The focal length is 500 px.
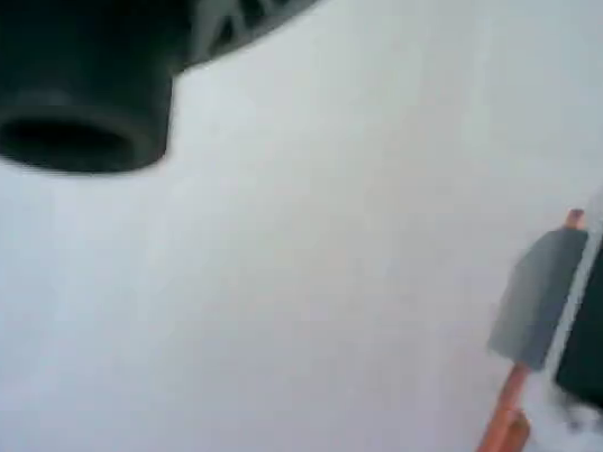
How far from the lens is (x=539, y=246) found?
0.245 m

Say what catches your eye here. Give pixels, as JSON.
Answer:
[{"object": "black tubular sleeve", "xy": [69, 101]}]

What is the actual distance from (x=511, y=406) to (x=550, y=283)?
6.3cm

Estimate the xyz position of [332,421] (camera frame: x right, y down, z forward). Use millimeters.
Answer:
(16, 97, 253)

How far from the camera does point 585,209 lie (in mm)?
243

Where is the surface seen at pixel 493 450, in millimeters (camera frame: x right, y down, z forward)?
(93, 108, 244)

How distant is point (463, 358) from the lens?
9.78 inches

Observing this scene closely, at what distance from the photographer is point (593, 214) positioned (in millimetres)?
243

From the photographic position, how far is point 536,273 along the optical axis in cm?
24.4

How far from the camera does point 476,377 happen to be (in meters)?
0.248

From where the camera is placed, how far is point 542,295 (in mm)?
243

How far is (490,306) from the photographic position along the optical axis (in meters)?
0.247
